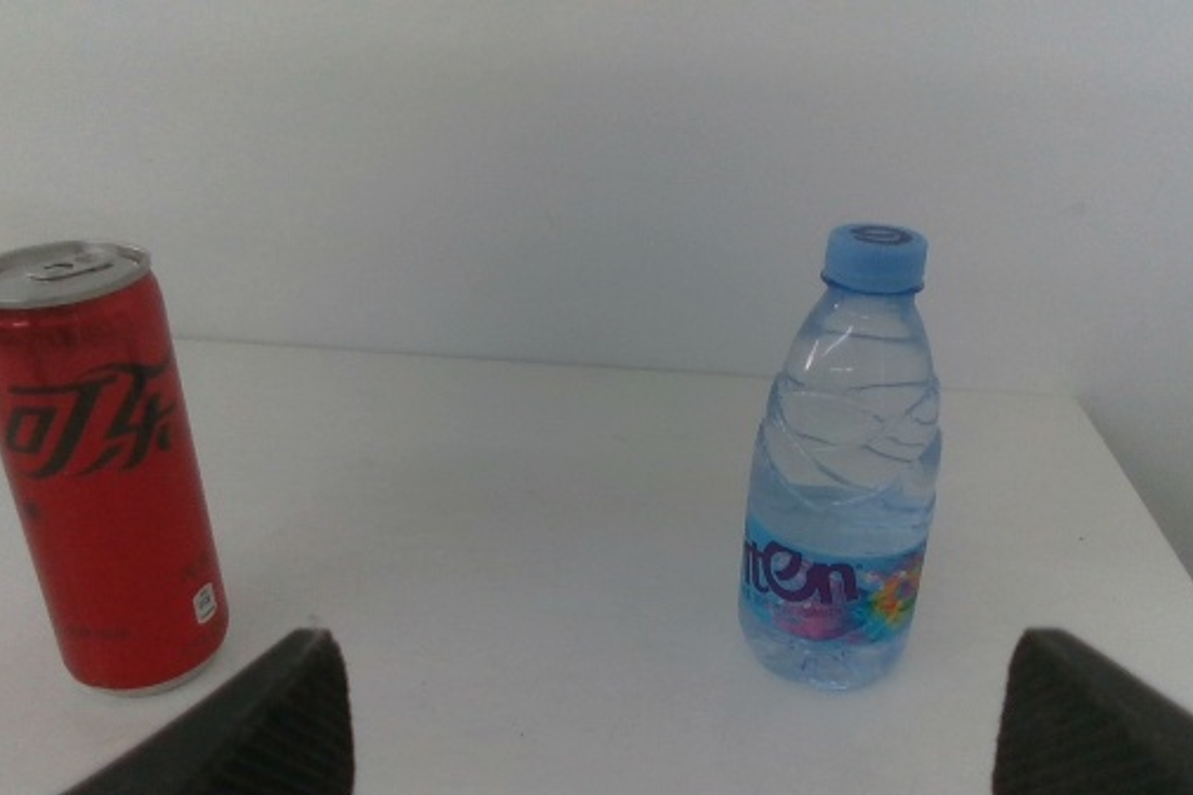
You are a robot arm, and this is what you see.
### When a scanner sweeps this picture from top to bottom, does it reach the red can seen at 62,305 later than the bottle seen at 847,435?
No

### If the red can seen at 62,305 were dragged vertically to the bottom of the photo, would the bottom-left quarter contain it?
Yes

### Quick one: tapping the red can seen at 62,305 to move it nearer the bottle seen at 847,435. right or left side, as seen in the image?
Left

### If an object at the centre and the bottle seen at 847,435 were listed from right to left, would the bottle seen at 847,435 be listed before or after the centre object?
Before

